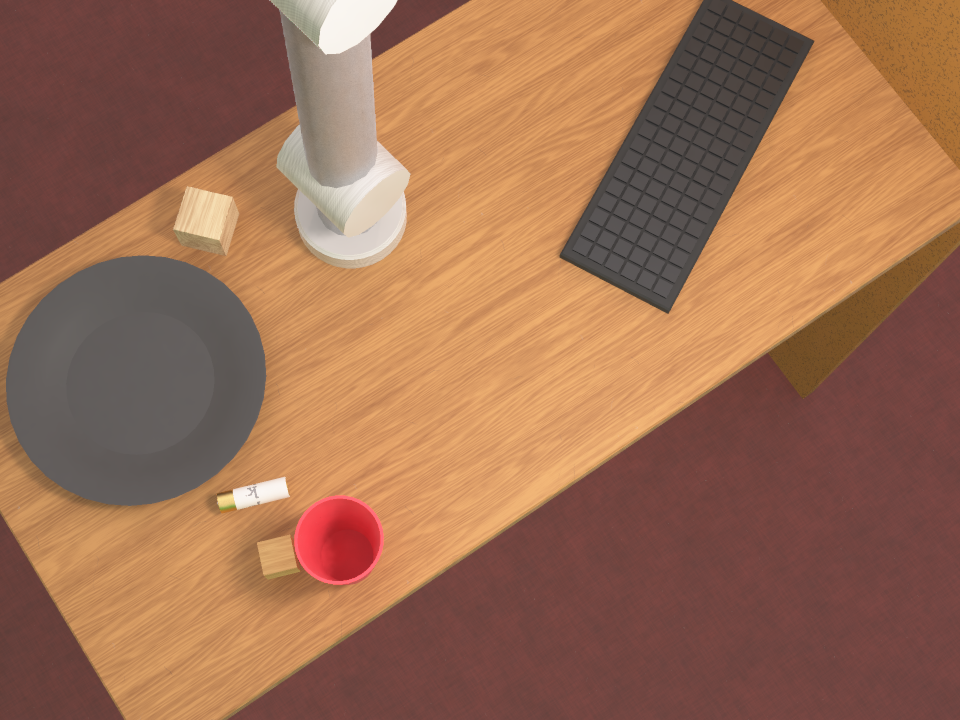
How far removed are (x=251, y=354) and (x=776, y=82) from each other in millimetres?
639

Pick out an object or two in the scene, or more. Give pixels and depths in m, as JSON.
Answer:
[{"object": "plate", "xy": [136, 380], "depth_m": 1.473}, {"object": "keyboard", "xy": [687, 152], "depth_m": 1.539}]

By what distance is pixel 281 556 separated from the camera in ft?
4.59

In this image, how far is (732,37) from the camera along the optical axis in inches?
62.05

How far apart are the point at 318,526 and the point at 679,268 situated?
46.4 cm

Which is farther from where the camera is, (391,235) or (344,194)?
(391,235)

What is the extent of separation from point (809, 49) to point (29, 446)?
36.69 inches

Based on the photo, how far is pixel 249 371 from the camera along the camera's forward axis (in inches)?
57.64

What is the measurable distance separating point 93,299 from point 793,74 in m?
0.79

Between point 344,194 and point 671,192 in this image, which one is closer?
point 344,194

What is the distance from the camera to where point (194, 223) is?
1472mm

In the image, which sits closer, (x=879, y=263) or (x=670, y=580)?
(x=879, y=263)

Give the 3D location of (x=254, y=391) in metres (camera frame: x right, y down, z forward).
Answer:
(-0.229, 0.032, 1.456)

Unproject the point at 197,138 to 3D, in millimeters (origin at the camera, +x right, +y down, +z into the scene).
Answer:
(-489, -383, 2478)

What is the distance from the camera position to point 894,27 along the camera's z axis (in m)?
1.51

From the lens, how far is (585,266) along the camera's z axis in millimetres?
1506

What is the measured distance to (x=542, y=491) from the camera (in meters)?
1.46

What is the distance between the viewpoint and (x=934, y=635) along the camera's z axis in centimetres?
227.6
